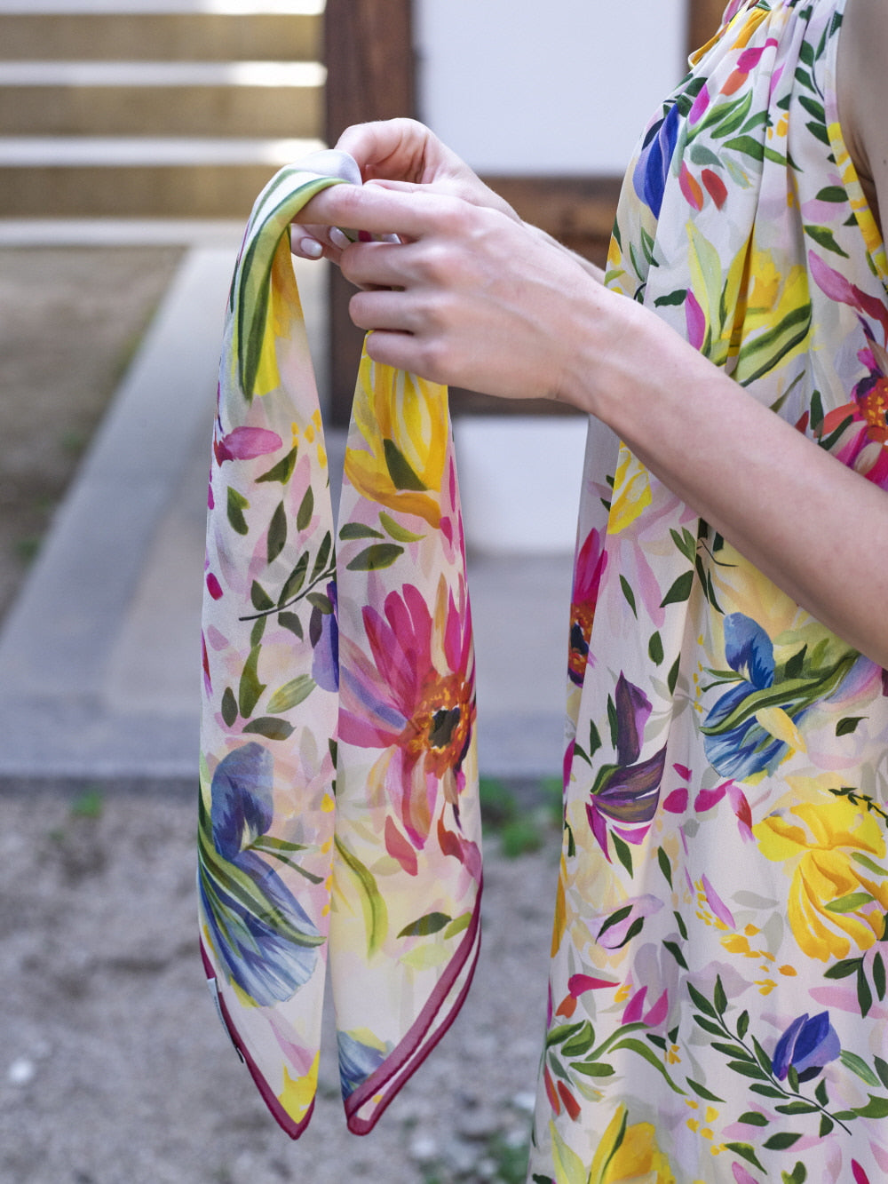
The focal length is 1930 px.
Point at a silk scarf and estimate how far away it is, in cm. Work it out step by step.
Location: (334, 708)
Opposite edges: (298, 168), (355, 1127)
Span in pixels = √((355 − 298)² + (1127 − 168)²) = 961 px
Physical span ≈ 43.0 cm
Distance = focal length × physical span / span in pixels = 1930 × 43.0 / 961 = 86.4 cm
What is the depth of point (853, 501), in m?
0.723
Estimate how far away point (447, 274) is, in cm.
73.9
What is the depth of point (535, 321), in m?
0.743
